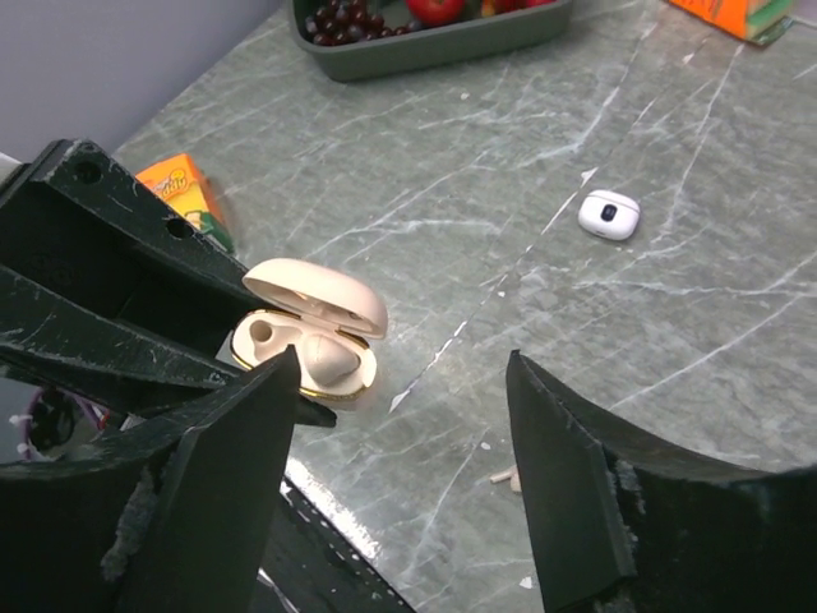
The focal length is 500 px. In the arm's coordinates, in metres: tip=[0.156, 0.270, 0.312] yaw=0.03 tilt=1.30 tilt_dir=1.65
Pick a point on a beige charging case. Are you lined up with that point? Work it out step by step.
Beige charging case: pixel (324, 312)
Spot straight below the gripper: (477, 472)
Error right in the picture ~ -0.030 m
Error up in the picture ~ 0.025 m
Picture right, in the arm's axes = (cos(yaw), sin(yaw)) = (cos(0.03), sin(0.03)) = (1.000, 0.030)
Picture up, in the arm's axes = (-sin(yaw), cos(yaw)) = (-0.030, 1.000)
Move = error right * picture right + error up * picture up = -0.030 * (1.000, 0.030) + 0.025 * (-0.030, 1.000) = (-0.031, 0.024) m
Goal = tip + move = (0.156, 0.270) + (-0.031, 0.024) = (0.125, 0.294) m
Distance to move = sqrt((-0.031)**2 + 0.024**2) = 0.039 m
Lined up (within 0.02 m)? 0.039 >= 0.02, so no
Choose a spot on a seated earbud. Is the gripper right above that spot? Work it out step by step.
Seated earbud: pixel (327, 360)
Spot straight below the gripper: (477, 472)
Error right in the picture ~ -0.026 m
Error up in the picture ~ 0.006 m
Picture right, in the arm's axes = (cos(yaw), sin(yaw)) = (cos(0.03), sin(0.03)) = (1.000, 0.030)
Picture up, in the arm's axes = (-sin(yaw), cos(yaw)) = (-0.030, 1.000)
Move = error right * picture right + error up * picture up = -0.026 * (1.000, 0.030) + 0.006 * (-0.030, 1.000) = (-0.026, 0.005) m
Goal = tip + move = (0.156, 0.270) + (-0.026, 0.005) = (0.130, 0.275) m
Distance to move = sqrt((-0.026)**2 + 0.005**2) = 0.026 m
Lined up (within 0.02 m)? 0.026 >= 0.02, so no
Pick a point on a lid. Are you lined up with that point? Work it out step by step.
Lid: pixel (304, 287)
Spot straight below the gripper: (477, 472)
Error right in the picture ~ -0.032 m
Error up in the picture ~ 0.027 m
Picture right, in the arm's axes = (cos(yaw), sin(yaw)) = (cos(0.03), sin(0.03)) = (1.000, 0.030)
Picture up, in the arm's axes = (-sin(yaw), cos(yaw)) = (-0.030, 1.000)
Move = error right * picture right + error up * picture up = -0.032 * (1.000, 0.030) + 0.027 * (-0.030, 1.000) = (-0.033, 0.026) m
Goal = tip + move = (0.156, 0.270) + (-0.033, 0.026) = (0.123, 0.296) m
Distance to move = sqrt((-0.033)**2 + 0.026**2) = 0.042 m
Lined up (within 0.02 m)? 0.042 >= 0.02, so no
